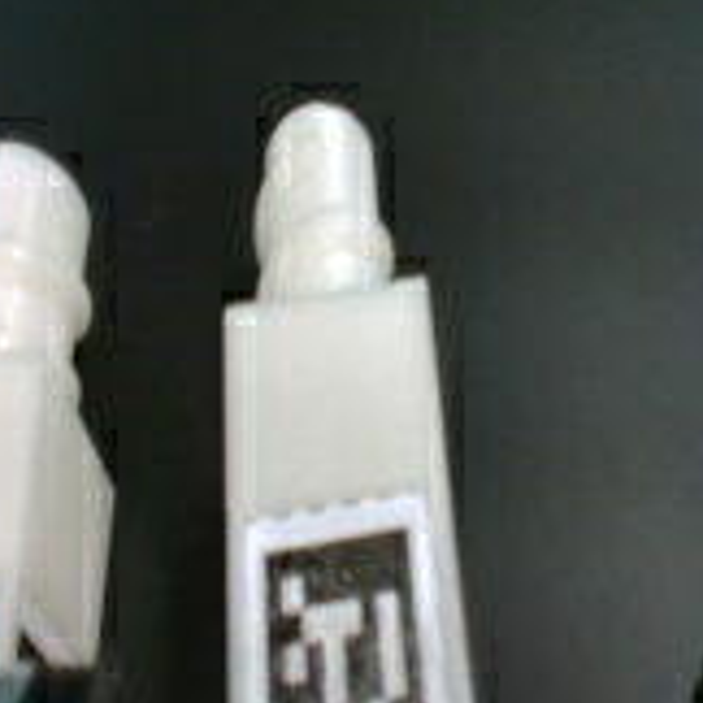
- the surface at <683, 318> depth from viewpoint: 13.0cm.
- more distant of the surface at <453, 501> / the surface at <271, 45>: The surface at <271, 45>.
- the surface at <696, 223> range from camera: 13.6cm.
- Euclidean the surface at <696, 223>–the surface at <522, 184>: 3.4cm.
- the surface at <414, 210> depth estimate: 13.8cm.
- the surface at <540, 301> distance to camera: 13.2cm.
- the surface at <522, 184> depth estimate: 14.0cm.
